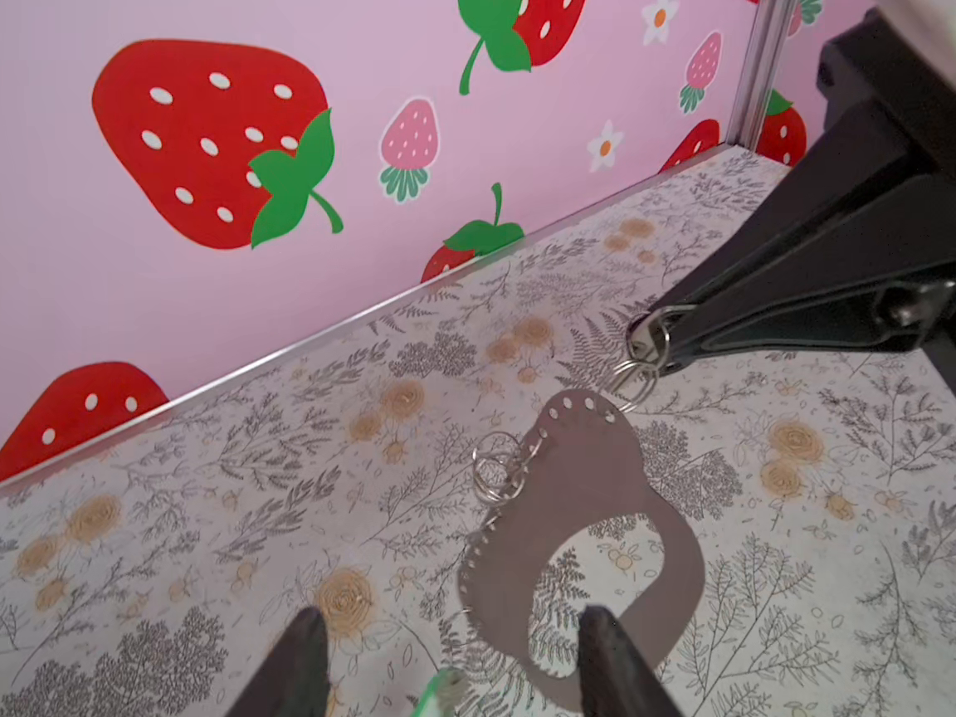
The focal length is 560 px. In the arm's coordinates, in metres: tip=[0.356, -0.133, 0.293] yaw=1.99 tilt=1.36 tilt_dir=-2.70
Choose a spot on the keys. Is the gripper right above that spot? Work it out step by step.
Keys: pixel (428, 708)
Going straight down, the gripper lands: below the image
Gap right in the image ~ -0.045 m
Gap up in the image ~ 0.081 m
Image right, in the arm's axes = (cos(yaw), sin(yaw)) = (cos(1.99), sin(1.99)) = (-0.407, 0.913)
Image up, in the arm's axes = (-sin(yaw), cos(yaw)) = (-0.913, -0.407)
Move = gap right * image right + gap up * image up = -0.045 * (-0.407, 0.913) + 0.081 * (-0.913, -0.407) = (-0.056, -0.074) m
New position = tip + move = (0.356, -0.133) + (-0.056, -0.074) = (0.300, -0.207) m
Distance to move = sqrt((-0.056)**2 + (-0.074)**2) = 0.093 m
Lined up (within 0.02 m)? 0.093 >= 0.02, so no
